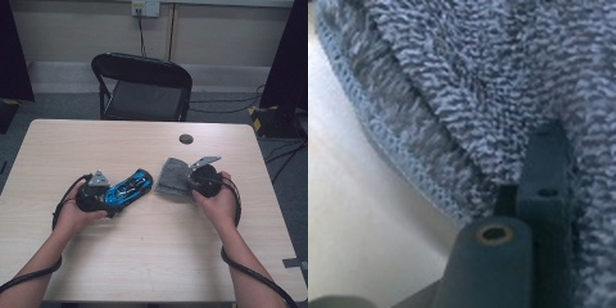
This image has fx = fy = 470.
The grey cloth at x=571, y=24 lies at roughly 94 mm from the camera.
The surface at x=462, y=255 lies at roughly 64 mm from the camera.
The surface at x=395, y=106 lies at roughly 102 mm from the camera.
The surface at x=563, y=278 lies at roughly 68 mm from the camera.
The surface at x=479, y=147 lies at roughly 92 mm from the camera.
